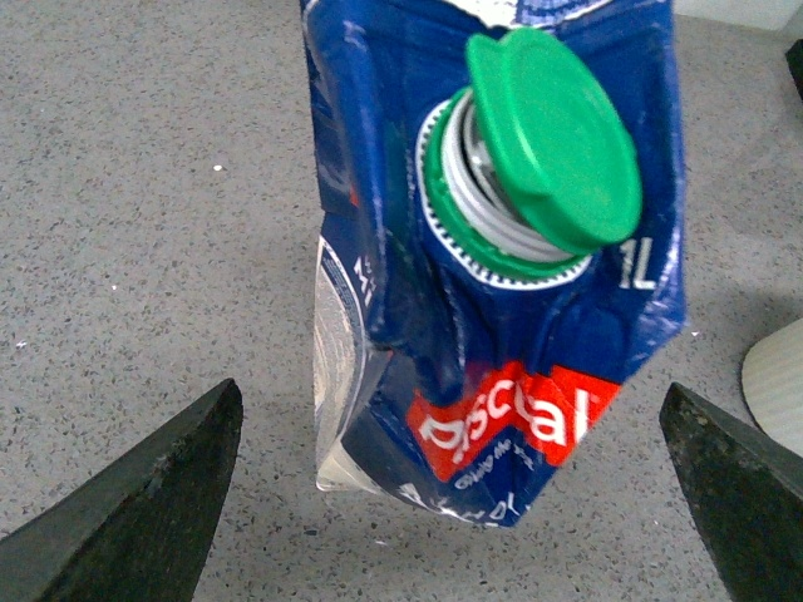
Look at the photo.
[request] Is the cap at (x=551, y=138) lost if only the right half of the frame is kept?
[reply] no
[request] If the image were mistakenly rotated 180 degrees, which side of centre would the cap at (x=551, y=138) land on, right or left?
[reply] left
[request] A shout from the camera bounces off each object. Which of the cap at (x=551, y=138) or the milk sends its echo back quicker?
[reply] the cap
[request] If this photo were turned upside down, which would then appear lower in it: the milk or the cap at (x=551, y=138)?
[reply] the cap
